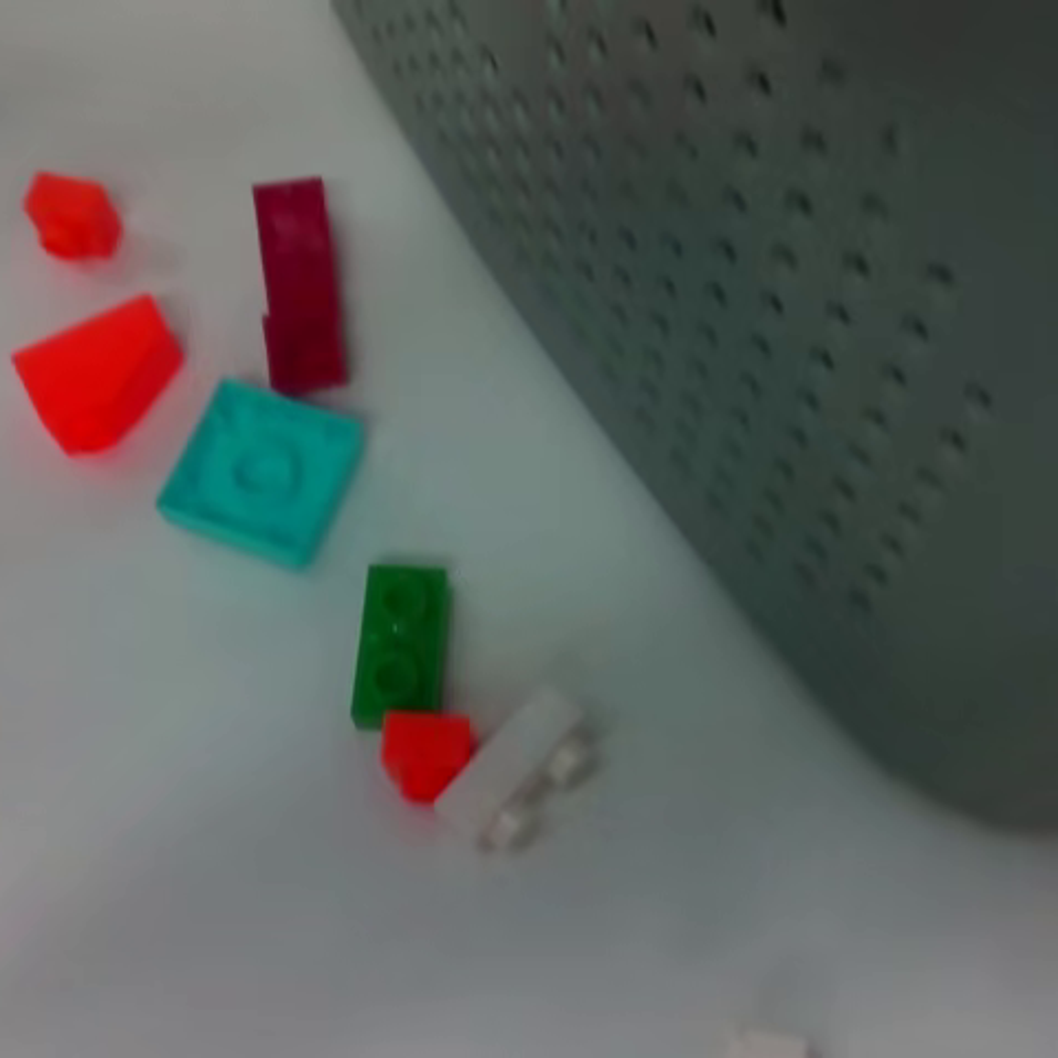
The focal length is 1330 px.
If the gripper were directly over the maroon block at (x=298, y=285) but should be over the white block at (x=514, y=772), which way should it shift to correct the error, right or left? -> right
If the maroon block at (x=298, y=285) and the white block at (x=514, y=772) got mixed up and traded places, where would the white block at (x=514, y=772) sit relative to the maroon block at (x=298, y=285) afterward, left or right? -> left
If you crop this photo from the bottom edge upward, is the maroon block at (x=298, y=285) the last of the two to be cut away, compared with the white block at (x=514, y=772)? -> yes
